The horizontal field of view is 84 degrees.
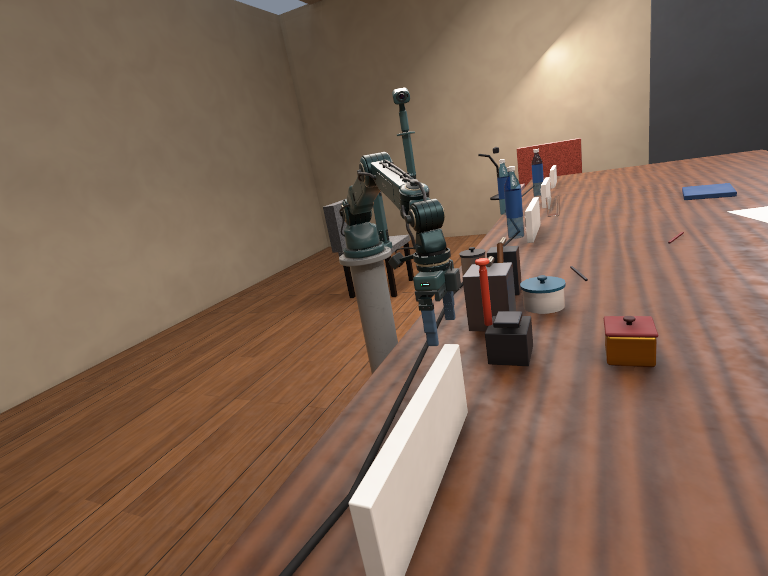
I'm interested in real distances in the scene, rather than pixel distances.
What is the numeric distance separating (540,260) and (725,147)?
144.92 inches

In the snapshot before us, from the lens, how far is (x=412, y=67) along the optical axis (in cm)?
524.3

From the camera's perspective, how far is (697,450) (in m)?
0.56

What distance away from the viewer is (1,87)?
2.95 m

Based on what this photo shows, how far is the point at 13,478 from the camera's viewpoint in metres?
2.14

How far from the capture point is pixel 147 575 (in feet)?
4.78

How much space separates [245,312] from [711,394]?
3.93 metres

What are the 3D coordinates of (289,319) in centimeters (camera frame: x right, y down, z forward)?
(-82.4, 27.5, 371.1)

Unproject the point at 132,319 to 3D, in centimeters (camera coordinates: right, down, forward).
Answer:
(-221.7, 27.8, 375.1)

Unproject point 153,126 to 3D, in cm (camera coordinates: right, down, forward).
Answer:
(-215.8, -151.2, 398.5)

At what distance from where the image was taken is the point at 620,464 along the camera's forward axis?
1.851ft

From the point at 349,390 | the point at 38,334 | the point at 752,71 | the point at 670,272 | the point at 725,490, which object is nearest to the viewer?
the point at 725,490

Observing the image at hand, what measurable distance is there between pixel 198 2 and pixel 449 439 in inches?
214.49

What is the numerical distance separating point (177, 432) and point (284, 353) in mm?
904

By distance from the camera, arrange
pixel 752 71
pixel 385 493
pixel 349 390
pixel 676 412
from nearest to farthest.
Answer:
pixel 385 493, pixel 676 412, pixel 349 390, pixel 752 71

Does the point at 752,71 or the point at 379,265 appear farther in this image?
the point at 752,71

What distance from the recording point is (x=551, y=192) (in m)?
2.88

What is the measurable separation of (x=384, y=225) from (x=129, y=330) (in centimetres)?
313.0

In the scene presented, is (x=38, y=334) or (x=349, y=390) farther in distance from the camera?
(x=38, y=334)

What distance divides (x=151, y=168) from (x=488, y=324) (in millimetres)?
4065

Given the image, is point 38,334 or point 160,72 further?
point 160,72

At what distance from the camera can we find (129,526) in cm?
169.0

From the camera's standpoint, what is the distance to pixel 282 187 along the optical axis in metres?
5.67
